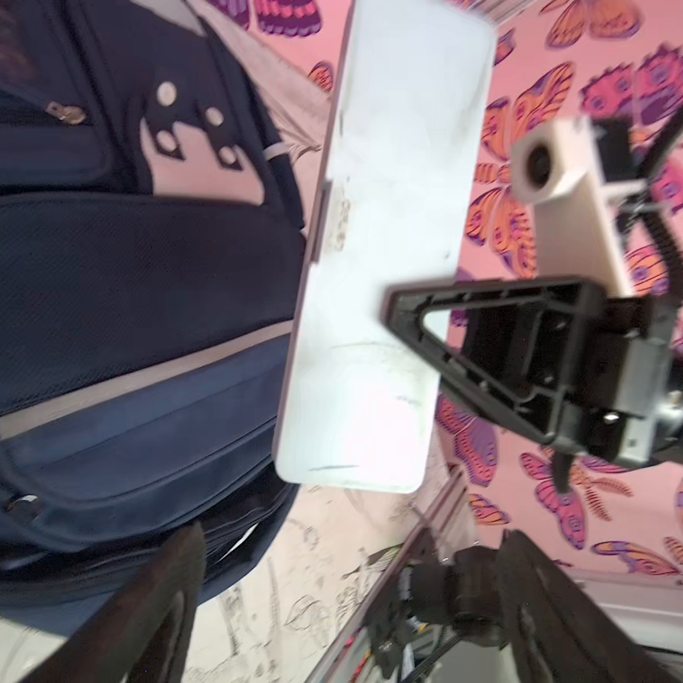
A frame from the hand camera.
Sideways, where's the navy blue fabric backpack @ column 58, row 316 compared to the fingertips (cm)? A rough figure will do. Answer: I'd say 14 centimetres to the left.
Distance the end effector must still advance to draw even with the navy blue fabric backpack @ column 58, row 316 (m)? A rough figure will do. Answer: Something like 0.12 metres.
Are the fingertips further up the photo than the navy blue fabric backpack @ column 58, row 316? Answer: No.
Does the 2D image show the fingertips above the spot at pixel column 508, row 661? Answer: Yes.
